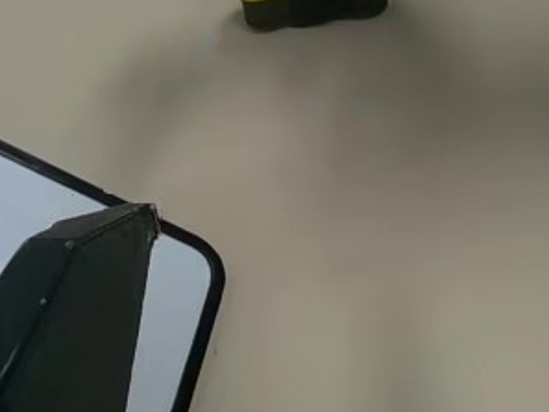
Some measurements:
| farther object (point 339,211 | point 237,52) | Point 237,52 |
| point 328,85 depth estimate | 34.1 centimeters |
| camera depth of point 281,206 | 29.1 centimeters |
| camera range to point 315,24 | 37.6 centimeters |
